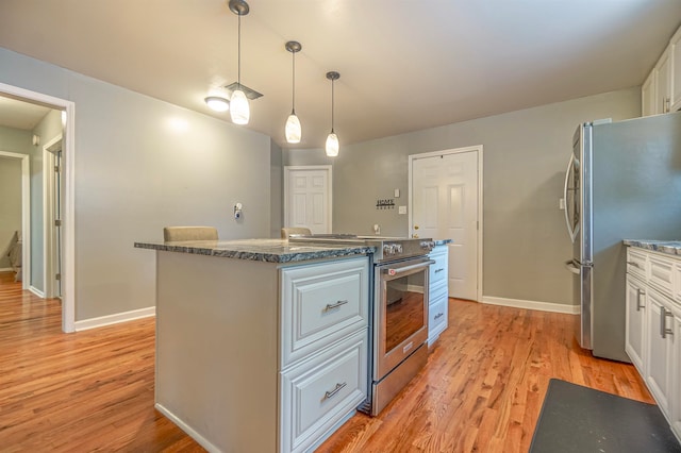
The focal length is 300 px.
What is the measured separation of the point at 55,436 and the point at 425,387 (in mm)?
1863

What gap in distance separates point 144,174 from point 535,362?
13.0ft

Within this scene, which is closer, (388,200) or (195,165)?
(195,165)

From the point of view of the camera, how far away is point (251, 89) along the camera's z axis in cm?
303

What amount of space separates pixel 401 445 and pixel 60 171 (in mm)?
4945

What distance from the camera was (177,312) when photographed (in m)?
1.43

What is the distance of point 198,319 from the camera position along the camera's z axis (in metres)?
1.33

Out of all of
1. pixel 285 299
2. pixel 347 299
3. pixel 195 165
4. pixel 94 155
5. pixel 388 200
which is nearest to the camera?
pixel 285 299

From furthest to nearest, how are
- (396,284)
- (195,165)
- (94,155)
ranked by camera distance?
(195,165) → (94,155) → (396,284)

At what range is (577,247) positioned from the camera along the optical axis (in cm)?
237

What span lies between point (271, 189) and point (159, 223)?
200 centimetres

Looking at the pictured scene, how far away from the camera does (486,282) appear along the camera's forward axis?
3.82m

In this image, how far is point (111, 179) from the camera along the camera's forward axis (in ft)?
9.68

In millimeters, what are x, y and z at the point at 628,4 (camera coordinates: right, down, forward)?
(1813, -1398, 1872)

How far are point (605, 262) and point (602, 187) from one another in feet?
1.76

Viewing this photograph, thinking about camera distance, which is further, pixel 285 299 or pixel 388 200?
pixel 388 200

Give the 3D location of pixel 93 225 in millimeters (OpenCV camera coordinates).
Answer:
(-2359, -5, 2834)

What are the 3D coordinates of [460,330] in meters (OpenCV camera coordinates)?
(1.13, 0.98, 2.82)

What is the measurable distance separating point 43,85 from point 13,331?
2200mm

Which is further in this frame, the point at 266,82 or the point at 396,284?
the point at 266,82

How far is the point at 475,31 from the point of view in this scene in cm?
212

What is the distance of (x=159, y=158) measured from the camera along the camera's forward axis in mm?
3309

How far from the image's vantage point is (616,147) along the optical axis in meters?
2.10
